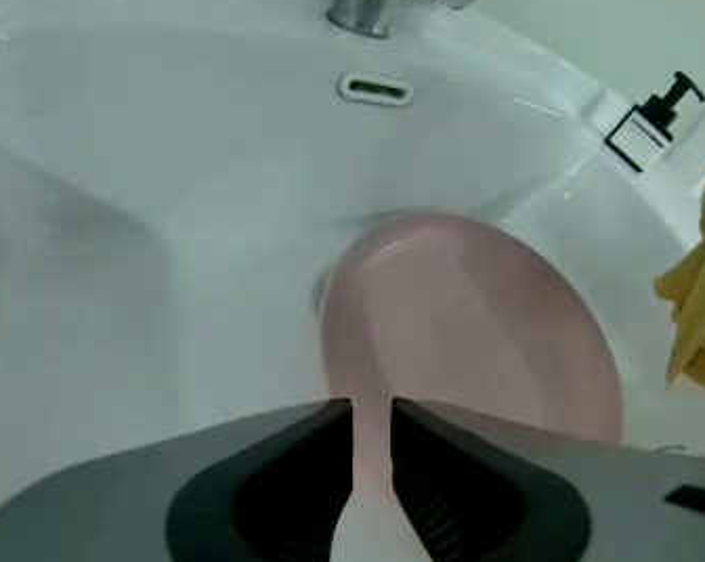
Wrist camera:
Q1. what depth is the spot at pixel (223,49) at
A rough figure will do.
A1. 14 centimetres

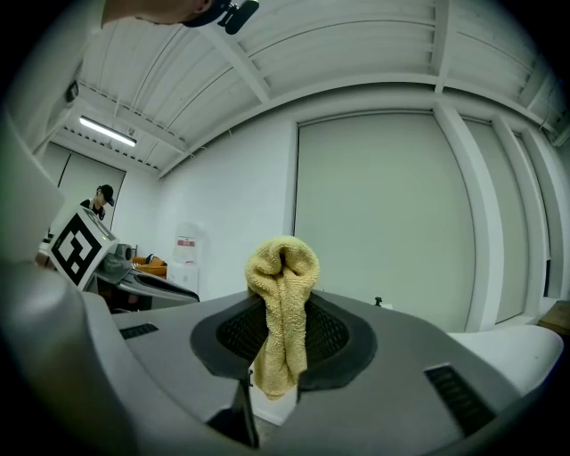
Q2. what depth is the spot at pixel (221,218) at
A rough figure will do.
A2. 141 centimetres

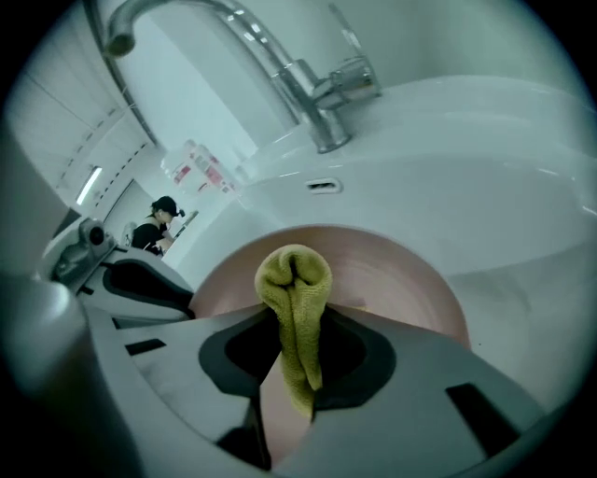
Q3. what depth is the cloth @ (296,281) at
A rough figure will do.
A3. 9 centimetres

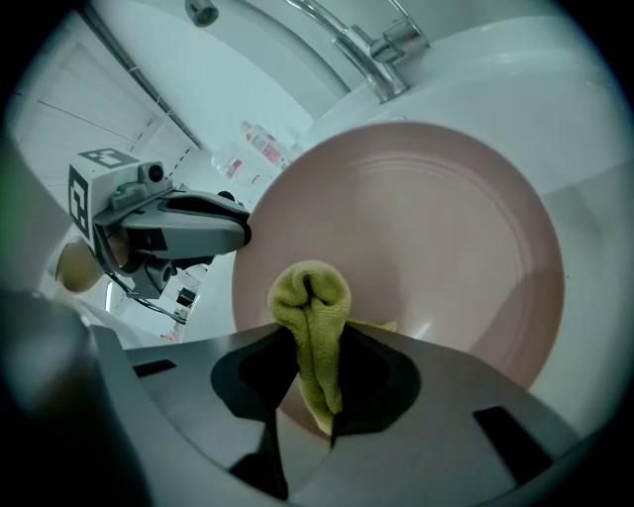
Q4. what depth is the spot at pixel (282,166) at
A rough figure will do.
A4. 43 centimetres

